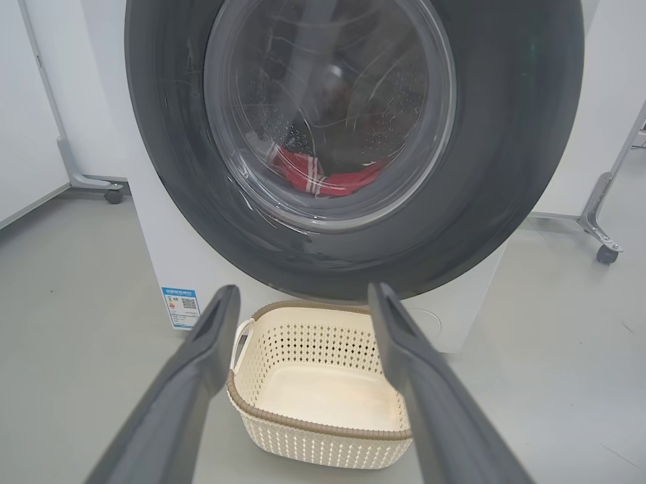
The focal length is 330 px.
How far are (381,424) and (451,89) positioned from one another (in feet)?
1.642

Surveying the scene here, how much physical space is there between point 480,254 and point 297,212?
250 millimetres

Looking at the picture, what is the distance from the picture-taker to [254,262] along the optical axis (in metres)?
0.473

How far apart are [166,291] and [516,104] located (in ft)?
1.947

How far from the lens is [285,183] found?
1.729 feet

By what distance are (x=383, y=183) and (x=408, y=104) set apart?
10.6 centimetres

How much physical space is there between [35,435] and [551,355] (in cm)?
96.9

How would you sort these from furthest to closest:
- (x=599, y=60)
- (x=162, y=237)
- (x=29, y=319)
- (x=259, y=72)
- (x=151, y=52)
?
(x=599, y=60), (x=29, y=319), (x=162, y=237), (x=259, y=72), (x=151, y=52)

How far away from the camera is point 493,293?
0.871 meters

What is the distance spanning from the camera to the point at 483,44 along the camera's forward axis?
354mm

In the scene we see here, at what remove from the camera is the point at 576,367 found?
2.239ft

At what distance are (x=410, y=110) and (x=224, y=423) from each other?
548 millimetres

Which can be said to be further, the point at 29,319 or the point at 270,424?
the point at 29,319

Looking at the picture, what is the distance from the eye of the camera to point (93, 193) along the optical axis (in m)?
1.181

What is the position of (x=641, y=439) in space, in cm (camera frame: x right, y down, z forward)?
(54.7, 33.9, 55.2)

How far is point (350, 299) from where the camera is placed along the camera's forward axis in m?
0.442

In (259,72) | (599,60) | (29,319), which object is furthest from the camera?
(599,60)

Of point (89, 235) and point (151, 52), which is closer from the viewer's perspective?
point (151, 52)

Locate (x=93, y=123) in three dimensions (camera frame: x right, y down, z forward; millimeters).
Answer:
(-745, -390, 1029)

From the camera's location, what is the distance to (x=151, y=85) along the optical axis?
38.6 centimetres

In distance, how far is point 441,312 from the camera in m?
0.585

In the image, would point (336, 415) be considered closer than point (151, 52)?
No

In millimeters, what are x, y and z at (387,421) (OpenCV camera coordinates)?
(109, 299, 539)
